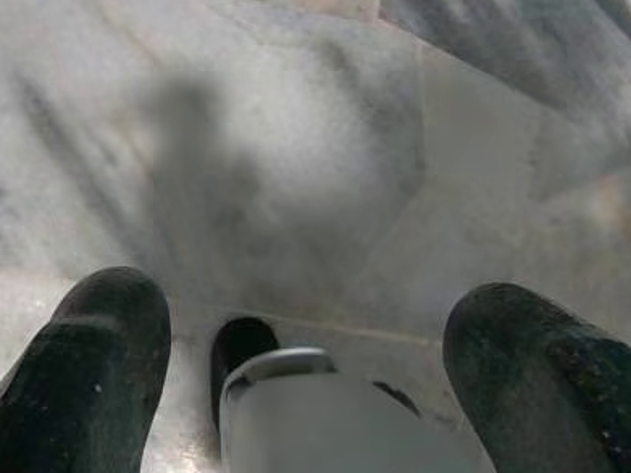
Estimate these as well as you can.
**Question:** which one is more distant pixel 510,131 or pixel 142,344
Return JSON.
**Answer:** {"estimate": "pixel 510,131"}

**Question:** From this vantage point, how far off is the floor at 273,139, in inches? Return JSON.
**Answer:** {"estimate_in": 26.1}

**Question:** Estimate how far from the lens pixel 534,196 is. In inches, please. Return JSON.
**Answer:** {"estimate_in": 28.0}

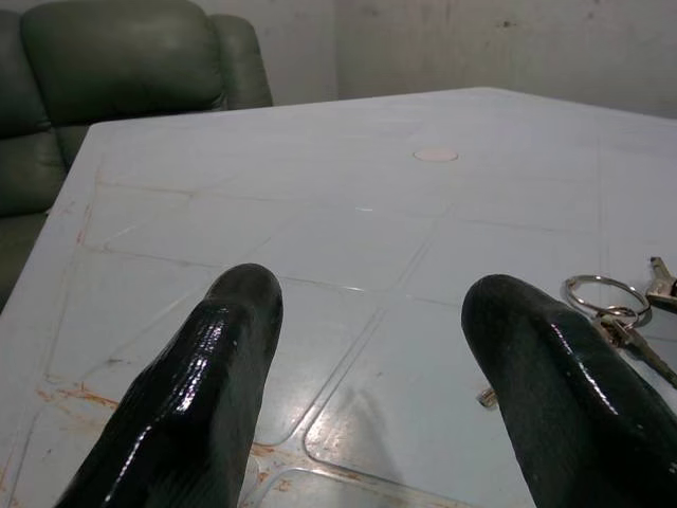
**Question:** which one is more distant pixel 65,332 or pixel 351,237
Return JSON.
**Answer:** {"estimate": "pixel 351,237"}

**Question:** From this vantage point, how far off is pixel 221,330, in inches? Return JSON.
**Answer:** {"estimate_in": 2.8}

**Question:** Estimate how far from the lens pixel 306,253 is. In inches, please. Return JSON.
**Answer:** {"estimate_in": 11.7}

